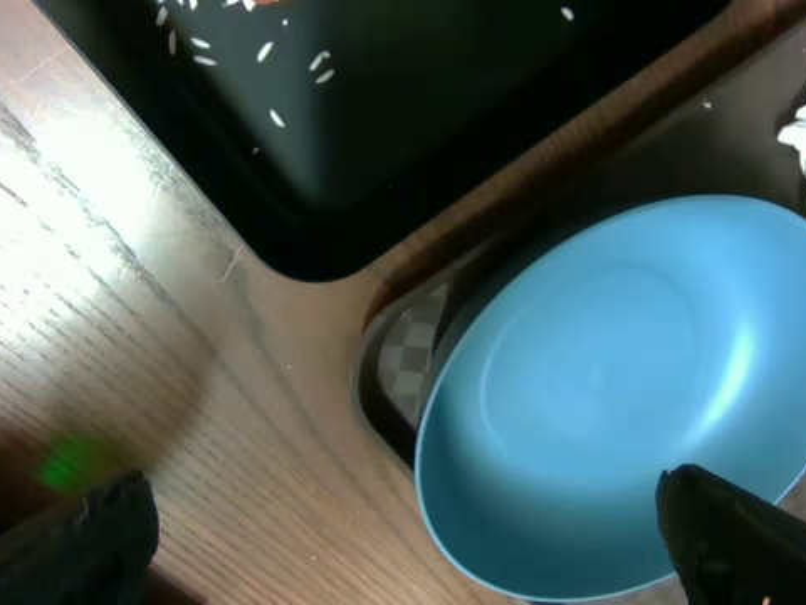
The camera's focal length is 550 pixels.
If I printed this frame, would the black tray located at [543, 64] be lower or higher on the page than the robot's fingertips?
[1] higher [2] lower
1
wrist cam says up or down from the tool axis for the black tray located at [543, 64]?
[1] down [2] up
2
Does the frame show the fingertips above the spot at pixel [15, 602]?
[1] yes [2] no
1
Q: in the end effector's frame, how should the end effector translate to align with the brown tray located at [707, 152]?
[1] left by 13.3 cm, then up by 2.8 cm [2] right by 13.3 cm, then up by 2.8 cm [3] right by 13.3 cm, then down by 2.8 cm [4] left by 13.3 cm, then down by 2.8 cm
2
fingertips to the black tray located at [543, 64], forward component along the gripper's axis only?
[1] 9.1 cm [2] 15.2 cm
2
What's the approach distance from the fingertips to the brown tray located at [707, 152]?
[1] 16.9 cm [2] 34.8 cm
1
